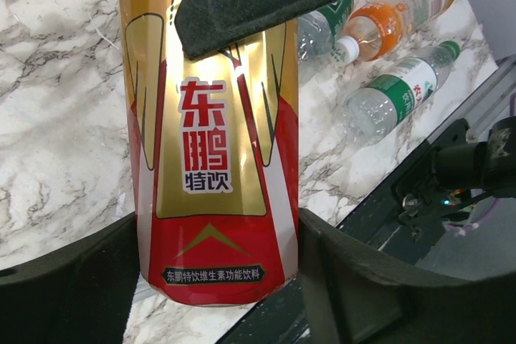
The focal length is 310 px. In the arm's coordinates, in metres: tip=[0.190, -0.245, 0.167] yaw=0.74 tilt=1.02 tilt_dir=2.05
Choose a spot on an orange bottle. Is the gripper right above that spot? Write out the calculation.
Orange bottle: pixel (385, 21)
Where the gripper would land: (219, 214)
Offset right in the image ≈ 0.234 m
Offset up in the image ≈ 0.209 m
Image right, in the arm's axes = (cos(yaw), sin(yaw)) = (cos(0.74), sin(0.74)) = (0.738, 0.674)
Image up, in the arm's axes = (-sin(yaw), cos(yaw)) = (-0.674, 0.738)
Move = offset right · image right + offset up · image up = 0.234 · (0.738, 0.674) + 0.209 · (-0.674, 0.738) = (0.032, 0.312) m
Target = tip + move = (0.190, -0.245) + (0.032, 0.312) = (0.222, 0.067) m
Distance to move = √(0.032² + 0.312²) = 0.314 m
Lined up (within 0.02 m)? 0.314 ≥ 0.02, so no
